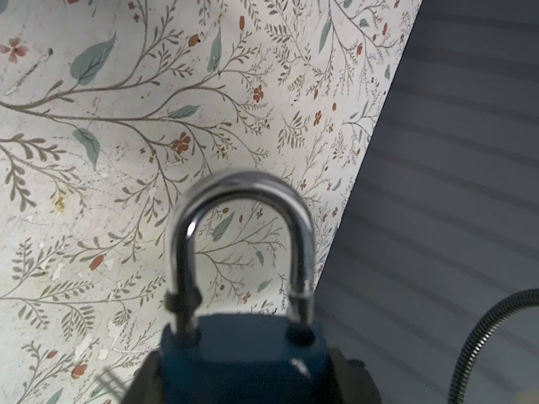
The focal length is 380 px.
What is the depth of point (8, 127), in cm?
18.1
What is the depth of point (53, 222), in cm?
21.4
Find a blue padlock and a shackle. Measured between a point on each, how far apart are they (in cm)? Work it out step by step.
Blue padlock: at (245, 366), depth ~ 7.9 cm
Shackle: at (260, 186), depth ~ 8.2 cm
Difference in the image plane ~ 3.5 cm
Depth difference = 8.2 - 7.9 = 0.3 cm
Total distance = sqrt(difference in the image plane**2 + depth difference**2) = sqrt(3.5**2 + 0.3**2) = 3.5 cm
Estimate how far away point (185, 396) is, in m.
0.079
